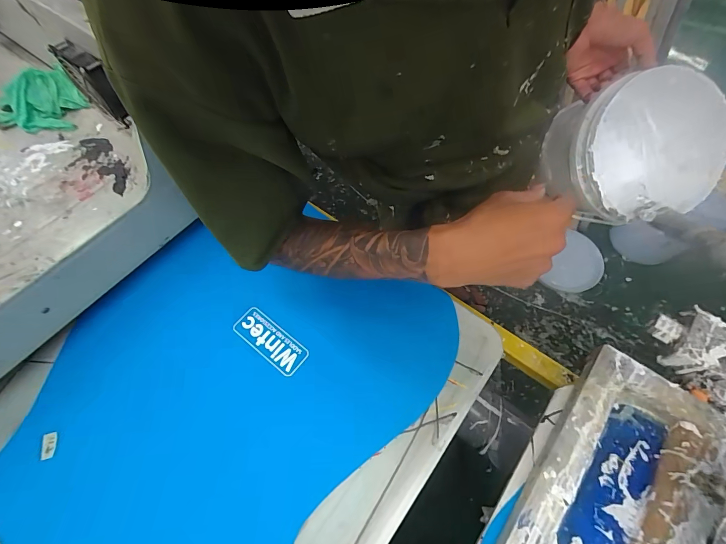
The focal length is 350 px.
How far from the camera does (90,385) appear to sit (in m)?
0.561

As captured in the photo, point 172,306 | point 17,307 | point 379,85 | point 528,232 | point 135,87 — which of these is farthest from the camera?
point 172,306

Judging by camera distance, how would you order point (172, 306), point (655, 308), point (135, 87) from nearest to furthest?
point (135, 87) < point (172, 306) < point (655, 308)

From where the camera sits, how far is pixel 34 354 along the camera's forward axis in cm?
52.7

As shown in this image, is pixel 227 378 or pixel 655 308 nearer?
pixel 227 378

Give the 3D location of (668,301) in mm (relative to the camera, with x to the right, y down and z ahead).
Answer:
(1264, 123, 1459)

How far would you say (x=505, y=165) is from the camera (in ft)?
1.455

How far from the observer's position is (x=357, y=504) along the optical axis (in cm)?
44.7

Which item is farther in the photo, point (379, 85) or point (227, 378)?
point (227, 378)

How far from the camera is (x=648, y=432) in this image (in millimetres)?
475

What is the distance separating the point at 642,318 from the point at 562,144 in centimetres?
122.2

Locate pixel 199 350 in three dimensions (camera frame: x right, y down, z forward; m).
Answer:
(-0.342, 0.165, 0.737)

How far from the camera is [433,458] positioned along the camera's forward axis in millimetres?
473

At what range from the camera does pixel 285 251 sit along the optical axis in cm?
40.8

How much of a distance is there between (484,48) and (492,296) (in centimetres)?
131.2

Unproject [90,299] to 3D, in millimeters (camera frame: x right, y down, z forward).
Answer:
(-434, 43, 560)

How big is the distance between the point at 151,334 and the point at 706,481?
79.2 centimetres

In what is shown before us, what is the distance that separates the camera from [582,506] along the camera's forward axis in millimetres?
439

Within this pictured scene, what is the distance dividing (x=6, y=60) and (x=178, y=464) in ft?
2.998

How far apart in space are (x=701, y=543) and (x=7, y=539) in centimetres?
81.3

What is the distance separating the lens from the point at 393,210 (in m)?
0.588

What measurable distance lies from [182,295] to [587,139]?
773mm

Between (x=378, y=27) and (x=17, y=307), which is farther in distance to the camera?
(x=17, y=307)
